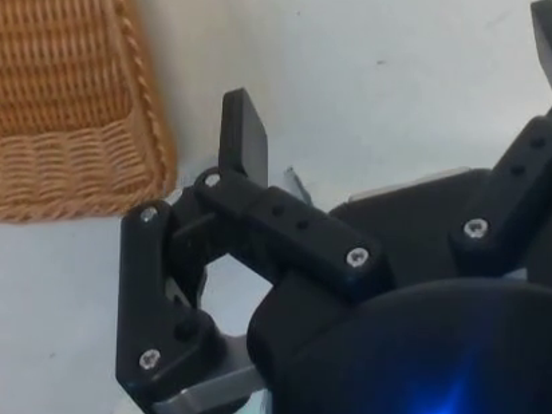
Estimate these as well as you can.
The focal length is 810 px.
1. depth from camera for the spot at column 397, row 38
around 48.2 cm
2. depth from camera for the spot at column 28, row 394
around 73.1 cm
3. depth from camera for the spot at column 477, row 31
around 47.9 cm
